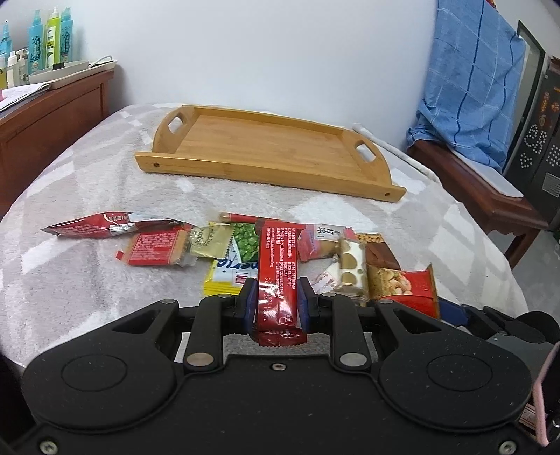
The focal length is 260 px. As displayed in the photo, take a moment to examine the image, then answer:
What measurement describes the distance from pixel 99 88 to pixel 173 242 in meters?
0.581

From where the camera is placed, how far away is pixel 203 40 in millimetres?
571

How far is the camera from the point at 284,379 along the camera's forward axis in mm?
54

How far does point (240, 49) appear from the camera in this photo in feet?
1.978

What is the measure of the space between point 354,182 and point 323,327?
27.2 centimetres

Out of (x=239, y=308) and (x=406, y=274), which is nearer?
(x=239, y=308)

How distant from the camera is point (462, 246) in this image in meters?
0.341

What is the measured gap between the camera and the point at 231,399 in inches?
1.83

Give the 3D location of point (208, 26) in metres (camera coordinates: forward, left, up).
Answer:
(0.547, 0.189, 0.526)

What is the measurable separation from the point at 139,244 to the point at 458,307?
0.299 meters

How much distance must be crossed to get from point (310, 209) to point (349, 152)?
21.9cm

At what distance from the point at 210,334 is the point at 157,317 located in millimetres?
22

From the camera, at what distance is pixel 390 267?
9.85 inches

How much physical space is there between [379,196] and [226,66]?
0.560 metres

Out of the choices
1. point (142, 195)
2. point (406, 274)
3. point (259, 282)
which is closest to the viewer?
point (259, 282)

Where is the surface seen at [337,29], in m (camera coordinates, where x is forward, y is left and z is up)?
(0.580, -0.167, 0.540)

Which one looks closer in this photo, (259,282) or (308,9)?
(259,282)

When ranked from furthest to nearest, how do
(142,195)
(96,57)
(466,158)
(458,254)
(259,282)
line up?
(466,158) > (96,57) > (458,254) > (142,195) > (259,282)

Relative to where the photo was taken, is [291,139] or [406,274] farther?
[291,139]

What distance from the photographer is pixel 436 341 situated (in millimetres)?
60

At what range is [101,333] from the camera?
0.200 feet

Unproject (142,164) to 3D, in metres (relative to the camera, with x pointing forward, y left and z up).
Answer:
(0.297, 0.174, 0.072)

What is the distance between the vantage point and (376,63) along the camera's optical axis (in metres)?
0.646
